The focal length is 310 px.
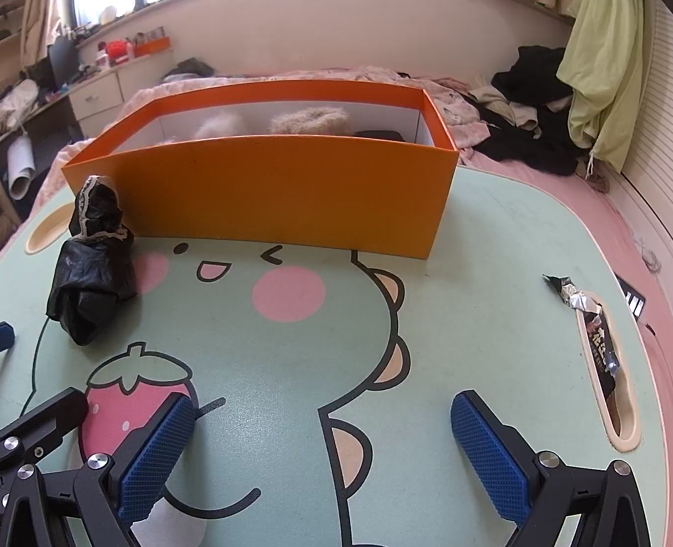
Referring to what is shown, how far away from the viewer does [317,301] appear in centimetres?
14.4

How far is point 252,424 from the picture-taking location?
102 millimetres

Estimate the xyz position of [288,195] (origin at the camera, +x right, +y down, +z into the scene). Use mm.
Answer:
(-23, -39, 147)

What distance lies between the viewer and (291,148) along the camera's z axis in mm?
126

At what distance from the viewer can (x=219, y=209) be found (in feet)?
0.52

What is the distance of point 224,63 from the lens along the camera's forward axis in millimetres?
1140

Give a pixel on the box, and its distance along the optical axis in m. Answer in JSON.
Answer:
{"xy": [283, 194], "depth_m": 0.147}

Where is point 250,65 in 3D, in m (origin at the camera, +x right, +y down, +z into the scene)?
(-0.382, -0.993, 1.151)

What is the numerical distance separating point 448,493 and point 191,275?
0.527 ft

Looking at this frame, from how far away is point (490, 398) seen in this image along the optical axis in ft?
0.36

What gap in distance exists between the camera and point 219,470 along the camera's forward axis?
8.8 centimetres

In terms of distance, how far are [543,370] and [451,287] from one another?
0.214 ft

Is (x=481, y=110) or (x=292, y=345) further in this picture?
(x=481, y=110)

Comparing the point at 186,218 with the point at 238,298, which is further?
the point at 186,218

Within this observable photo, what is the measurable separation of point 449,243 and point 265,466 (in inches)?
6.07

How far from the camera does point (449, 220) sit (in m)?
0.19

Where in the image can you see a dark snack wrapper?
(600, 342)

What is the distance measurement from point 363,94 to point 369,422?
22.3 centimetres

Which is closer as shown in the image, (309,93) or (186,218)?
(186,218)
